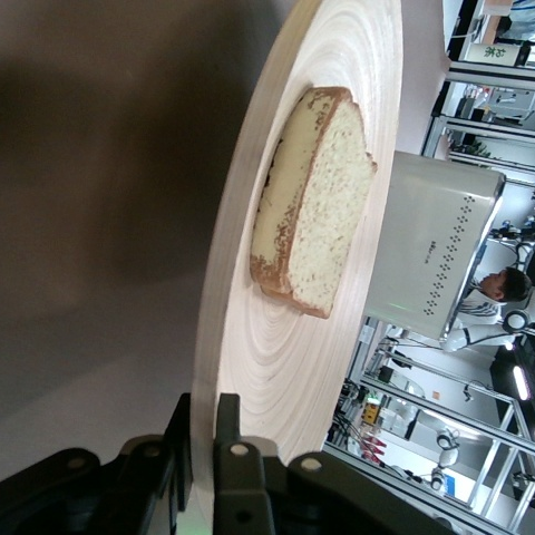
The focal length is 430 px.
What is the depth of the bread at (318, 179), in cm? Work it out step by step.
Real span ≈ 8.6 cm
Edges: (280, 300), (348, 89)
Apparent span = √((348 - 280)² + (300 - 89)²) = 222 px
Depth = focal length · real span / apparent span = 430 · 8.6 / 222 = 16.7 cm
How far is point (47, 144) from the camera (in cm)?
14.2
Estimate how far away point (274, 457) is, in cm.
12.5
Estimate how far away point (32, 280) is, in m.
0.155
